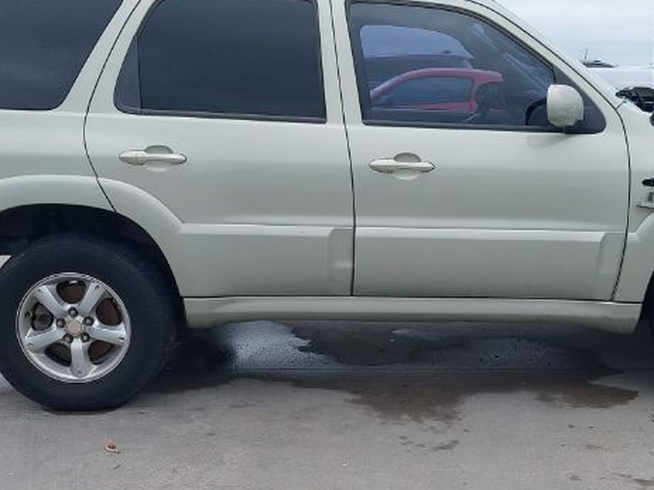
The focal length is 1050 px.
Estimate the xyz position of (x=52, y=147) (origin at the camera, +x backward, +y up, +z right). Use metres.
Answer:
(-4.66, 0.43, -1.20)

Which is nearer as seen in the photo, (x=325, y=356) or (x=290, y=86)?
(x=290, y=86)

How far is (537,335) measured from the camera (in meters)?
6.10

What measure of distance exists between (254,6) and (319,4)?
0.30 m

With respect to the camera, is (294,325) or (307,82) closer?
(307,82)

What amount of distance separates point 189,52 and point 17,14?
813 millimetres

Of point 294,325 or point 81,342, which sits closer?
point 81,342

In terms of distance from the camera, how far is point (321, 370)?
216 inches

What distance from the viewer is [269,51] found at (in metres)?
4.74

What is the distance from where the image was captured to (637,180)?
457 cm

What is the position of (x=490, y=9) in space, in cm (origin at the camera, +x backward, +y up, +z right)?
(-475, 107, 75)

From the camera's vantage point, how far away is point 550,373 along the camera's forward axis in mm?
5383

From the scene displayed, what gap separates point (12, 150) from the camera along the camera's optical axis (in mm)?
4675

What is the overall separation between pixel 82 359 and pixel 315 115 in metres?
1.53

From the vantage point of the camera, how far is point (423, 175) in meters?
4.58

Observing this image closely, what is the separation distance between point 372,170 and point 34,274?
1579 millimetres

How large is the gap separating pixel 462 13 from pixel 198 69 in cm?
122

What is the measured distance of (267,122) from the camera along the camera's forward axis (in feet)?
15.3

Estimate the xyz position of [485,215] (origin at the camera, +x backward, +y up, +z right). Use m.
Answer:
(-4.60, 0.13, 0.70)

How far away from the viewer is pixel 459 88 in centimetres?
471

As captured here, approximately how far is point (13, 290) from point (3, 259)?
4.35 m
